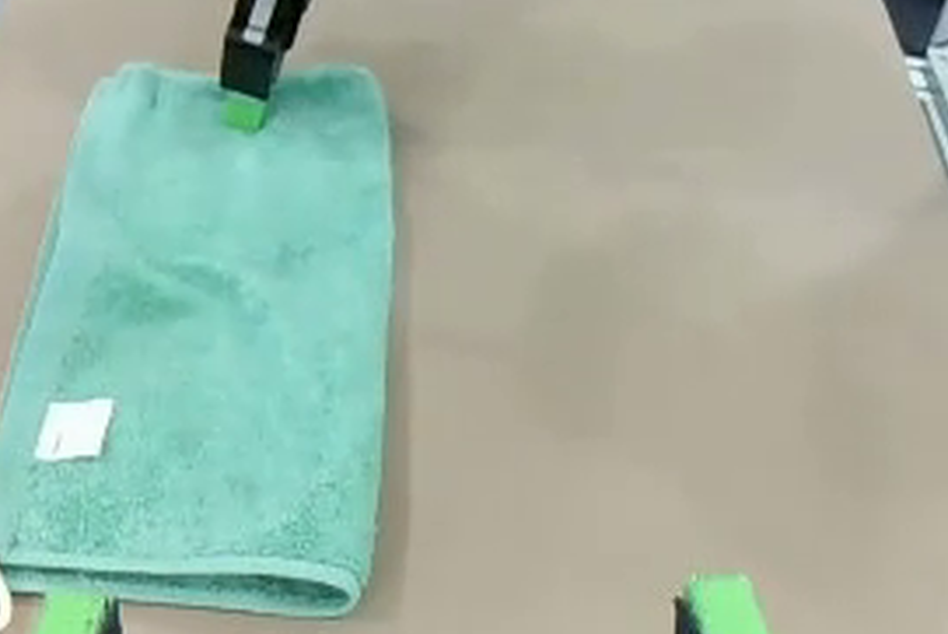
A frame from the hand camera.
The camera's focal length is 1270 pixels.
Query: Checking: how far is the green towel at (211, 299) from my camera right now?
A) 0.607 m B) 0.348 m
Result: A)
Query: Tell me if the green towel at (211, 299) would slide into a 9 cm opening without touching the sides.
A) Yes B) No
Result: B)
